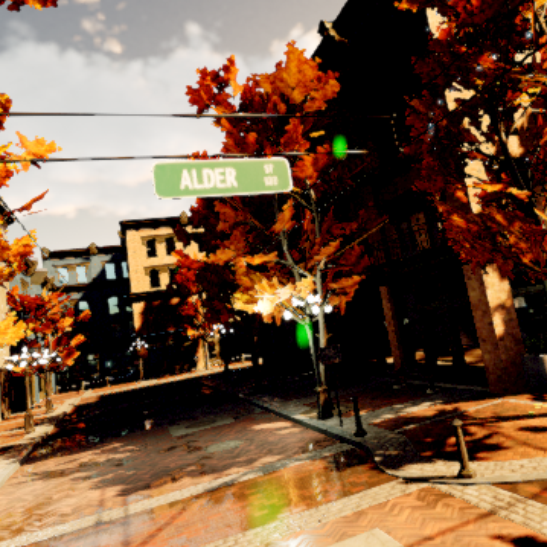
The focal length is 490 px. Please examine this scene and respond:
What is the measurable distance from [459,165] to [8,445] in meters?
19.6

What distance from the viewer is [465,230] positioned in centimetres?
1051

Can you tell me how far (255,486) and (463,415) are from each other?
509 cm

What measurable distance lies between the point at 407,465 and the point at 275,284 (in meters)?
6.57

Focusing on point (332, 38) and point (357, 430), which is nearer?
point (357, 430)

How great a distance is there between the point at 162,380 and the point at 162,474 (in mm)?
30810

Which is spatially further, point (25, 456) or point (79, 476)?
point (25, 456)

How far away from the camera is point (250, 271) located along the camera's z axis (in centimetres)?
1651

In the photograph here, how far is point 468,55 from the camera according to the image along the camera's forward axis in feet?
31.8

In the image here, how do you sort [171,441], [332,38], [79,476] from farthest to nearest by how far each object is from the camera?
[332,38] > [171,441] > [79,476]

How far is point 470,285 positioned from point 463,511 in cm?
771

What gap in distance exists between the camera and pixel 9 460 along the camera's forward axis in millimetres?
17087

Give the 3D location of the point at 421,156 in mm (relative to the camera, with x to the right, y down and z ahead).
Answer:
(3623, -2878, 11311)

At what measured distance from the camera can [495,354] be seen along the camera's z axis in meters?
12.7

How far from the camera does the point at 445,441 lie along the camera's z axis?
9773mm

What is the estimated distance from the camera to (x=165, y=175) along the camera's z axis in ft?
19.6

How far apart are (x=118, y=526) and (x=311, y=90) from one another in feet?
39.1

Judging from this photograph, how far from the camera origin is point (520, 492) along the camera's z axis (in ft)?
22.6

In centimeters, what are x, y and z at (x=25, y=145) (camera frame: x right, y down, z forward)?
(-705, -377, 1459)

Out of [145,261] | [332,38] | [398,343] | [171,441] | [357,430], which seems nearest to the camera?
[357,430]

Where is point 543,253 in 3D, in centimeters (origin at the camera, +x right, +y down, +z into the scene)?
(538, -41, 916)

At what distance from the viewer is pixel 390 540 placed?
6.38 metres
